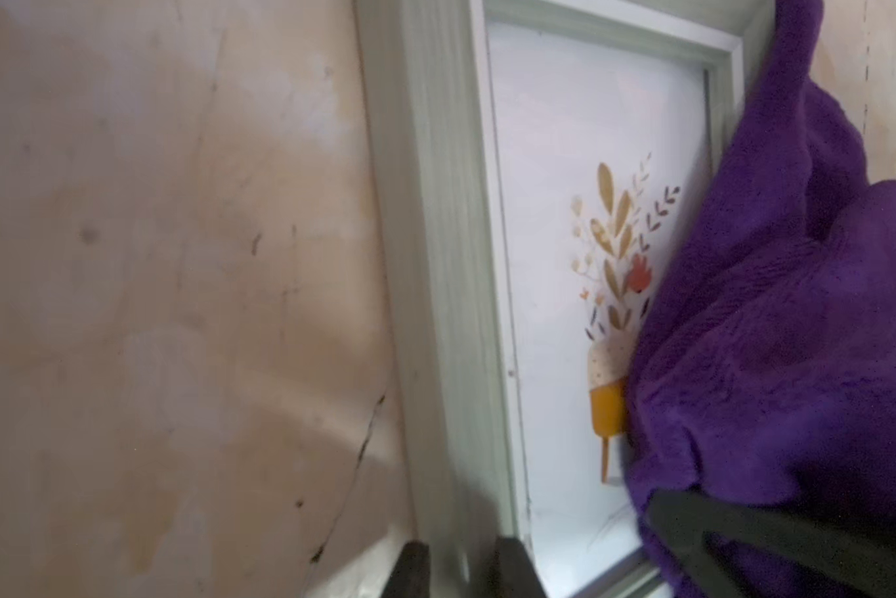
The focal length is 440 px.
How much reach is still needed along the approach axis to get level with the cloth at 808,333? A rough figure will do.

5 cm forward.

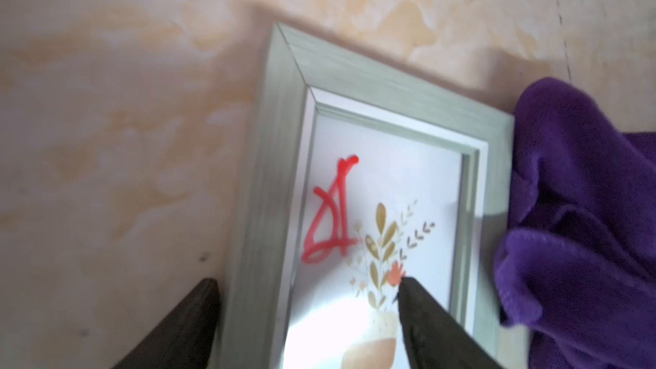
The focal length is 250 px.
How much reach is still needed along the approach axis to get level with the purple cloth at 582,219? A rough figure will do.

5 cm forward.

